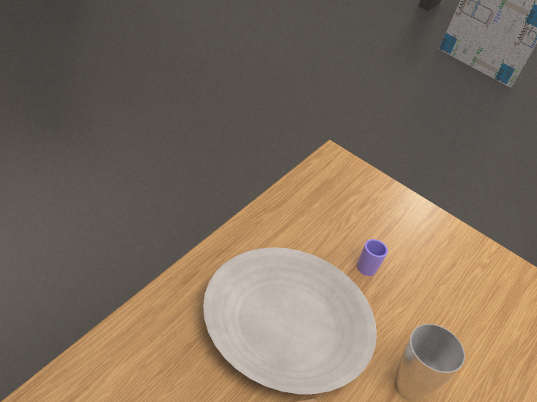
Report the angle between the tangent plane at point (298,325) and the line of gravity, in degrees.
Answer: 90
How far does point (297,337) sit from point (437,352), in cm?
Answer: 18.1
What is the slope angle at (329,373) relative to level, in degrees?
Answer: 26
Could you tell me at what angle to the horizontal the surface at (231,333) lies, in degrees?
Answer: 21
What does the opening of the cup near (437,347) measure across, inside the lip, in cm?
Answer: 6.7
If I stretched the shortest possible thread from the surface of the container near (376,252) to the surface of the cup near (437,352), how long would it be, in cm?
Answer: 15.2
